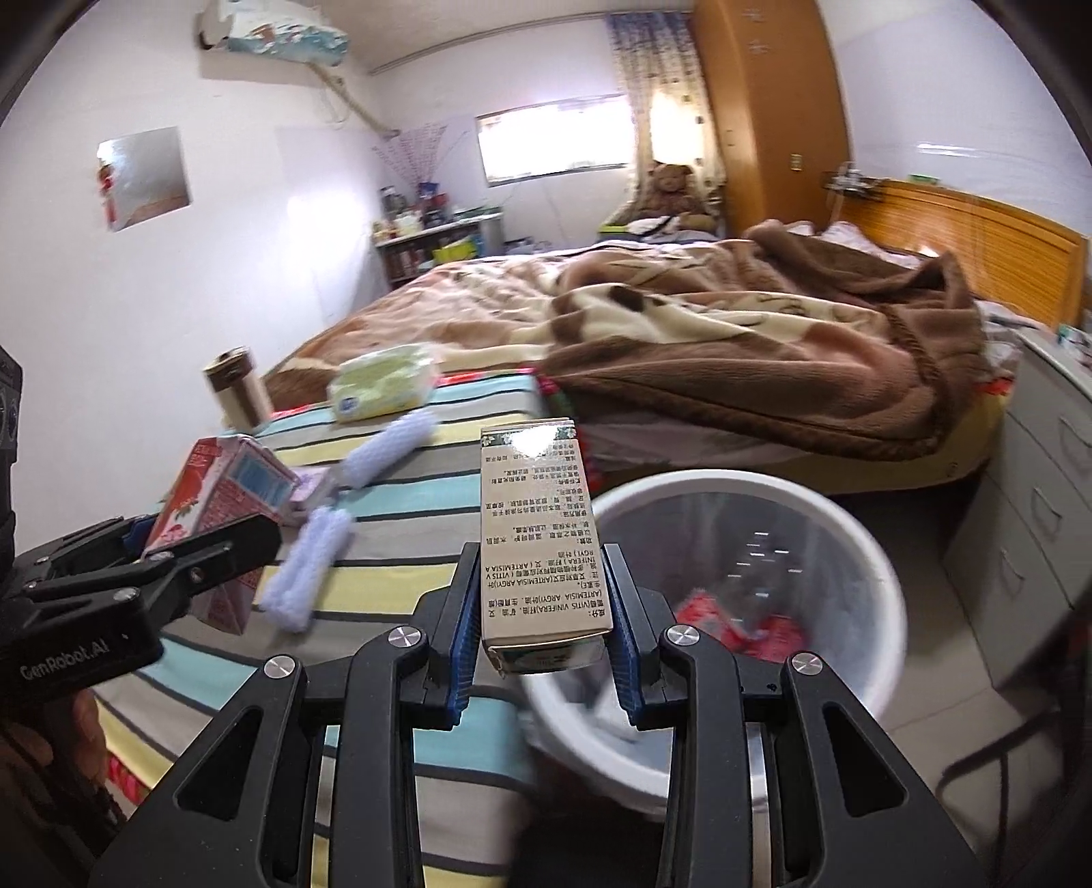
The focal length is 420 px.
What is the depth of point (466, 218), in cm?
237.1
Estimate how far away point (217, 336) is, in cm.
123.7
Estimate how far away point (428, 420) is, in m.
0.42
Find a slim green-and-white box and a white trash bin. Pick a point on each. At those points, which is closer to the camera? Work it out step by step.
Slim green-and-white box: at (536, 540), depth ≈ 10.1 cm
White trash bin: at (867, 547), depth ≈ 20.8 cm
Compare the depths: 10.1 < 20.8
Closer: slim green-and-white box
